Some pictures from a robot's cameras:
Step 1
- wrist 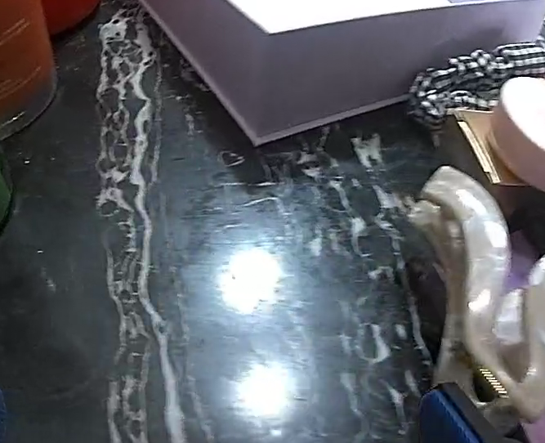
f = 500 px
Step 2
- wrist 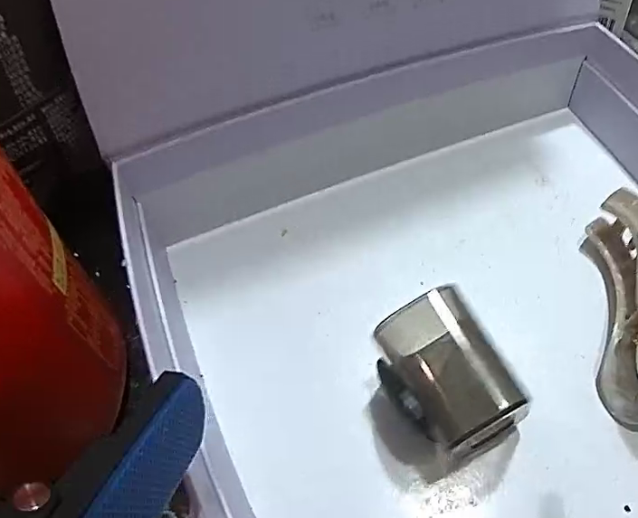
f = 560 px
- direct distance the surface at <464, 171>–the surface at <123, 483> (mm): 202
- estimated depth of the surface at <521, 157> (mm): 244
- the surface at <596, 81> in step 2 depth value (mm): 231
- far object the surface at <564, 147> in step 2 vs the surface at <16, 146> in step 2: surface at <564, 147> in step 2
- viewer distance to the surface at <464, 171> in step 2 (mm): 242
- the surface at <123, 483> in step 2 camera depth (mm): 84
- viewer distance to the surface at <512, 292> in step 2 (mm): 208
